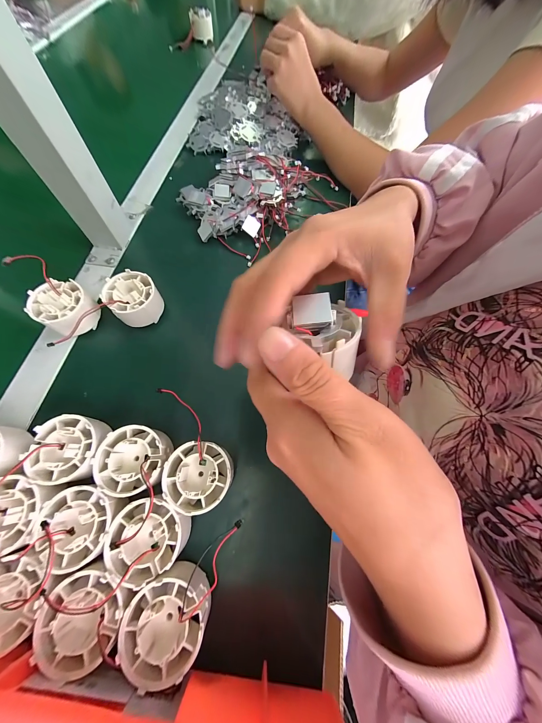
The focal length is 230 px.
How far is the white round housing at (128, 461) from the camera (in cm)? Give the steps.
Endpoints: (94, 455), (170, 455)
Real size: about 6.3 cm
Size in pixels = 170 - 94 = 76 px
Distance = focal length * real size / size in pixels = 230 * 6.3 / 76 = 19.1 cm
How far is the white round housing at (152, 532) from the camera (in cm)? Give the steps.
Endpoints: (169, 504), (114, 580)
Real size: about 7.2 cm
Size in pixels = sqrt((169 - 114)^2 + (580 - 504)^2) = 94 px
Distance = focal length * real size / size in pixels = 230 * 7.2 / 94 = 17.6 cm
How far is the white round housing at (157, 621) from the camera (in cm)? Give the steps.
Endpoints: (181, 561), (142, 694)
Real size: about 9.4 cm
Size in pixels = sqrt((181 - 142)^2 + (694 - 561)^2) = 139 px
Distance = focal length * real size / size in pixels = 230 * 9.4 / 139 = 15.6 cm
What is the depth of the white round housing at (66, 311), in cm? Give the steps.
Endpoints: (25, 312), (99, 312)
Real size: about 8.0 cm
Size in pixels = 99 - 25 = 74 px
Distance = focal length * real size / size in pixels = 230 * 8.0 / 74 = 24.9 cm
